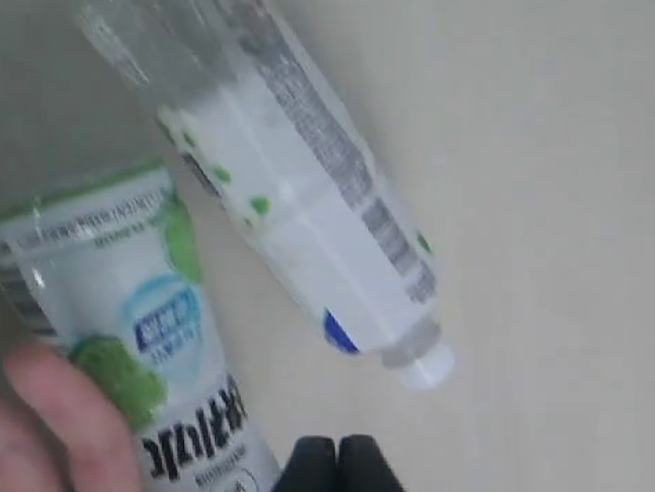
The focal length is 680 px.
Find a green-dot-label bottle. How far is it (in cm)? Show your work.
Position in the image: (295, 186)
Endpoints: (229, 214), (350, 119)
Apparent size = √((350 − 229)² + (214 − 119)²) = 154 px
True size ≈ 5.9 cm
Distance from the camera = focal length × true size / apparent size = 680 × 5.9 / 154 = 26.1 cm
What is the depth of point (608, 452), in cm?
41.5
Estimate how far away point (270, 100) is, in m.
0.240
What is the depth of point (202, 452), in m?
0.246
